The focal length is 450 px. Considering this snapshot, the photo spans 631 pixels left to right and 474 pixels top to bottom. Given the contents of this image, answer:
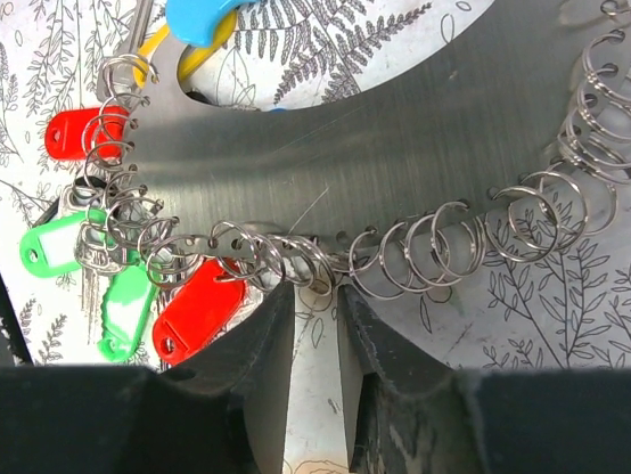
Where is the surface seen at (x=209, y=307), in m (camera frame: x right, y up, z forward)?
(-0.039, -0.026, 0.165)

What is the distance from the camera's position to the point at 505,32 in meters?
0.136

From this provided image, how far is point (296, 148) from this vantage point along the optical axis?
15.4 centimetres

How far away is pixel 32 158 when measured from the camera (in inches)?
7.97

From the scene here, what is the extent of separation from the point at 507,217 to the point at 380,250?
4.0 cm

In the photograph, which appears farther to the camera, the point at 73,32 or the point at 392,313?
the point at 73,32

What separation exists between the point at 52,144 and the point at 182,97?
0.232 ft

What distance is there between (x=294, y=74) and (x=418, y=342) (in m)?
0.102

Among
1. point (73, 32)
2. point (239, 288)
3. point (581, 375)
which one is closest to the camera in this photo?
point (581, 375)

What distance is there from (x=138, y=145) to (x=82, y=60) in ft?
0.182

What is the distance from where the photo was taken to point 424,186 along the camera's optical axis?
5.52 inches

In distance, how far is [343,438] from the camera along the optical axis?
5.99 inches

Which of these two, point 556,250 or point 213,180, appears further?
point 213,180

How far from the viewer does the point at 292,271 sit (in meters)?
0.157

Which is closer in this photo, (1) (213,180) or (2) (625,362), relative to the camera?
(2) (625,362)

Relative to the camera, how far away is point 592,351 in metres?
0.127

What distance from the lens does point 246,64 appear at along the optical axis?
166 millimetres

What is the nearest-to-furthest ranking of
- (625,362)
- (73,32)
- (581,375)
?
(581,375)
(625,362)
(73,32)

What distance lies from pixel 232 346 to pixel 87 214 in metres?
0.116

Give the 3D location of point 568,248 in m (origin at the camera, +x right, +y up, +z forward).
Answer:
(0.074, -0.004, 0.130)

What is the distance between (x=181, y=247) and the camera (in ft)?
0.552

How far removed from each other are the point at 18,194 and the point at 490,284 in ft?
0.676

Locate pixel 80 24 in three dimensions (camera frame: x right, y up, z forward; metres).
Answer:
(-0.103, 0.093, 0.194)
